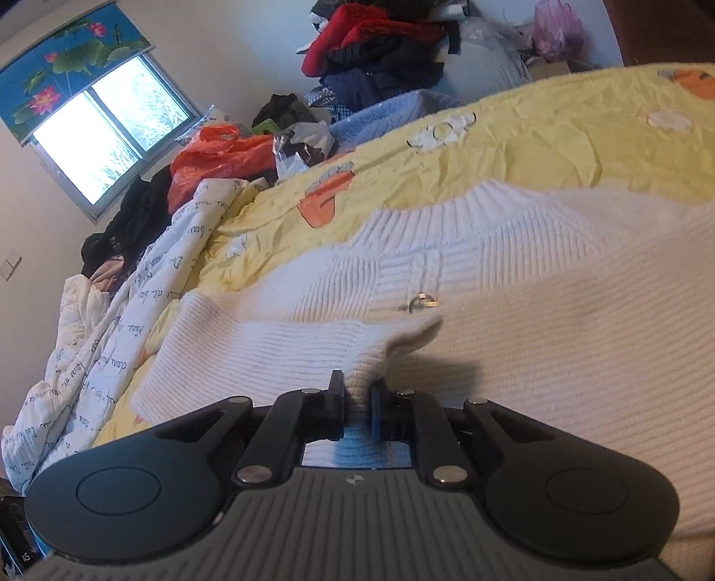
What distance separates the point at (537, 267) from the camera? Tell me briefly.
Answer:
Somewhere near 7.3in.
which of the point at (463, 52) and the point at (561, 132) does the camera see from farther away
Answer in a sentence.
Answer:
That's the point at (463, 52).
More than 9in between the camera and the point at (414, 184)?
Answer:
Yes
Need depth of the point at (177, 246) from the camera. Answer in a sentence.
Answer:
The point at (177, 246) sits about 21.4in away.
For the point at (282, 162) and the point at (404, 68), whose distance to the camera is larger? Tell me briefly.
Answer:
Probably the point at (404, 68).
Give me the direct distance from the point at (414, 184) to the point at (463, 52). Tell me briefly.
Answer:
52.6in or so.
